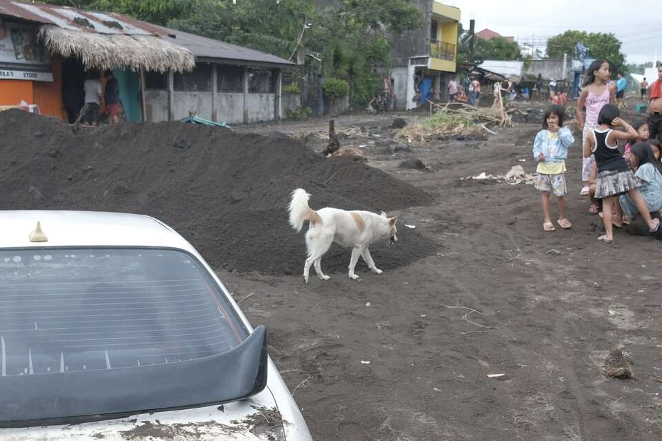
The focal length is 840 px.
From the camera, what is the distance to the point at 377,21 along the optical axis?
42.4 m

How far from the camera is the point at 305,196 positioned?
8123mm

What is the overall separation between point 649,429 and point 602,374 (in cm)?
99

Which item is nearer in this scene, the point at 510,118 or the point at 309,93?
the point at 510,118

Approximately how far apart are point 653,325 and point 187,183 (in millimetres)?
7118

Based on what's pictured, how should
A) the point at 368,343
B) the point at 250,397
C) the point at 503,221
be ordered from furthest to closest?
1. the point at 503,221
2. the point at 368,343
3. the point at 250,397

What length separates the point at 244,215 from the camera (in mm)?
10297

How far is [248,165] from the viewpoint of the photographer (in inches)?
500

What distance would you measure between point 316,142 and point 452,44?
37.9 m

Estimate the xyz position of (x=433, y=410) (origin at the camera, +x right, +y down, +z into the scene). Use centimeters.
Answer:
(62, 116, 510)

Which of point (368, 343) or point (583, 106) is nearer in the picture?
point (368, 343)

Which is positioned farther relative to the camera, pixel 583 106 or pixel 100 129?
pixel 100 129

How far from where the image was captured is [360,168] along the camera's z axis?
522 inches

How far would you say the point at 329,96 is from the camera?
4060cm

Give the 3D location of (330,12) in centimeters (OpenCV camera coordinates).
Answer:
(-10, -976, 4057)

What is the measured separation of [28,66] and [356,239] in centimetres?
1644

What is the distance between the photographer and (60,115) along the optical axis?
23935mm

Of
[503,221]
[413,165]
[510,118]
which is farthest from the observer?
[510,118]

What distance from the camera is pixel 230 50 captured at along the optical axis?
1210 inches

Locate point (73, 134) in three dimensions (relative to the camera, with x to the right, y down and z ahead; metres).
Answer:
(-4.54, -1.50, 14.59)

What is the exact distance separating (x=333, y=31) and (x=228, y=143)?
2774 centimetres

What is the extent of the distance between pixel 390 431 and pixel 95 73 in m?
21.6

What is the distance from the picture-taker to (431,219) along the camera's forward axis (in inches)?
474
